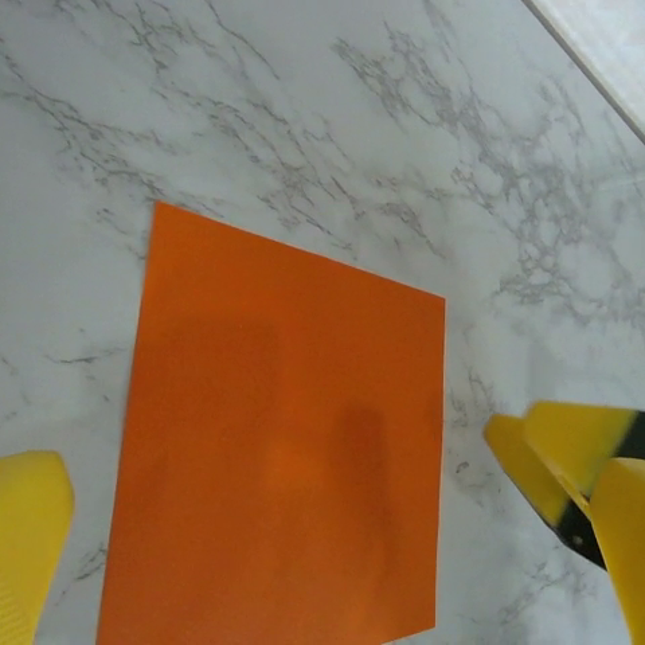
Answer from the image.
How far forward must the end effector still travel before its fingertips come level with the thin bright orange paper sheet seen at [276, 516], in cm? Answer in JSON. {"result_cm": 9.3}
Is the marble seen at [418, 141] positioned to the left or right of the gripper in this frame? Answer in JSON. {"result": "right"}
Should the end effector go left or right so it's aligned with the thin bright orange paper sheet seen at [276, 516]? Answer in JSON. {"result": "left"}
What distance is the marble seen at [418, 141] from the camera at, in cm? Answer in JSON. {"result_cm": 33.2}
